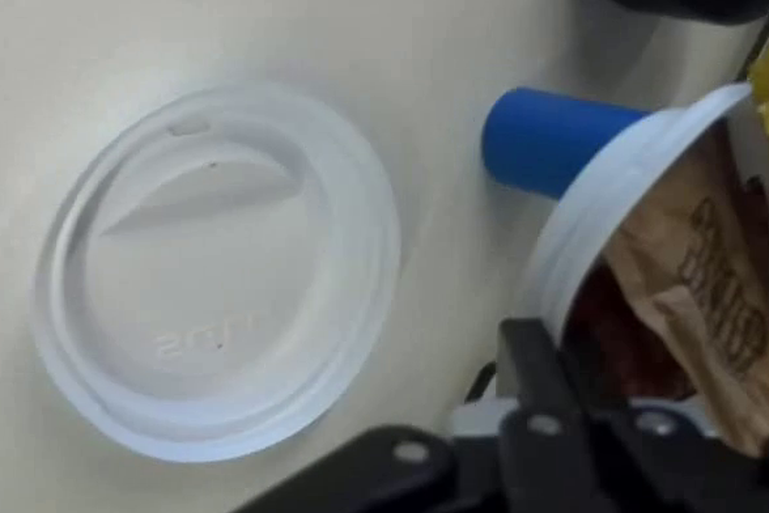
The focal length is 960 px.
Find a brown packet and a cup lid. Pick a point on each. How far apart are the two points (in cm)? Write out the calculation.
Brown packet: pixel (699, 288), depth ≈ 16.9 cm
Cup lid: pixel (221, 246), depth ≈ 24.0 cm
Gap across the image ≈ 9.6 cm
Depth gap = 24.0 - 16.9 = 7.1 cm
Total distance = √(gap across the image² + depth gap²) = √(9.6² + 7.1²) = 11.9 cm
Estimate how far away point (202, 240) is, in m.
0.236
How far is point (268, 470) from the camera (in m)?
0.272
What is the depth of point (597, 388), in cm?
14.3
